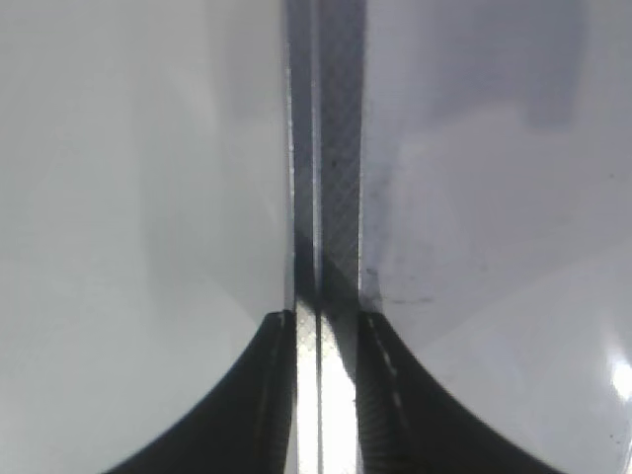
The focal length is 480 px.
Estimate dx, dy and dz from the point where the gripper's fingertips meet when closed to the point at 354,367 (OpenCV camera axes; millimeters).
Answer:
(8, 6, 6)

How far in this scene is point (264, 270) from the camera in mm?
119

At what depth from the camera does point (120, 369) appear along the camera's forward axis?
0.417 feet

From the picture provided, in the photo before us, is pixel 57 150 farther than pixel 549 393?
No

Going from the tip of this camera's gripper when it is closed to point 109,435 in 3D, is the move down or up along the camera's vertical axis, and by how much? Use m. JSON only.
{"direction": "down", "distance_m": 0.027}

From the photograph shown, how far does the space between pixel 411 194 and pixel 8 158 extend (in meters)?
0.090

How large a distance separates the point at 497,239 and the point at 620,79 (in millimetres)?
44

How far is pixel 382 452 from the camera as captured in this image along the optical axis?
3.24 inches

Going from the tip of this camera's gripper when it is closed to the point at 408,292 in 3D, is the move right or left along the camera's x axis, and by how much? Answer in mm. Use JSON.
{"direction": "right", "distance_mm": 21}

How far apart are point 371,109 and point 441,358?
68mm

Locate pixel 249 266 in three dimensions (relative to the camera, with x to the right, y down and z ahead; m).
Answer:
(-0.016, 0.011, 0.118)

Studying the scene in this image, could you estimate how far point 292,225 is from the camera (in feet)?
0.376

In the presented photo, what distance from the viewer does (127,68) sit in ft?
0.341

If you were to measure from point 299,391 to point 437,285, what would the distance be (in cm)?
4.5

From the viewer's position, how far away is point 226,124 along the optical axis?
4.21 inches

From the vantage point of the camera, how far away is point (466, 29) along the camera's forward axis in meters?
0.102

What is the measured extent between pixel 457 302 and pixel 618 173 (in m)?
0.048

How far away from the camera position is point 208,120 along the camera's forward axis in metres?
0.107

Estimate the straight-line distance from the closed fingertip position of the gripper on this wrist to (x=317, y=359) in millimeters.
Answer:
5

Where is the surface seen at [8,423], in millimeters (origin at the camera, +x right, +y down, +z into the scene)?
(-82, 54, 130)

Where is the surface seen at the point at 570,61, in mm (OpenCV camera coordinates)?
(55, -35, 106)

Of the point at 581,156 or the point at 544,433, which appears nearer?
the point at 581,156

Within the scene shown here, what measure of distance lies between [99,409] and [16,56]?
8.9cm

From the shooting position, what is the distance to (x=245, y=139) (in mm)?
108
